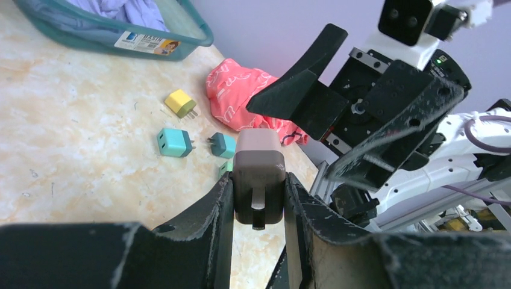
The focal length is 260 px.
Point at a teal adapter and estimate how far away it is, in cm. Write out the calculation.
Position in the image: (173, 138)
Edges: (157, 142), (191, 142)
Size in pixels = 191 - 157 = 34 px
Physical size: about 5.3 cm
Distance = focal length * physical size / size in pixels = 260 * 5.3 / 34 = 40.5 cm
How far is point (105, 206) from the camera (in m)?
0.308
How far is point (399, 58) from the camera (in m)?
0.233
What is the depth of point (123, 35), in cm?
42.3
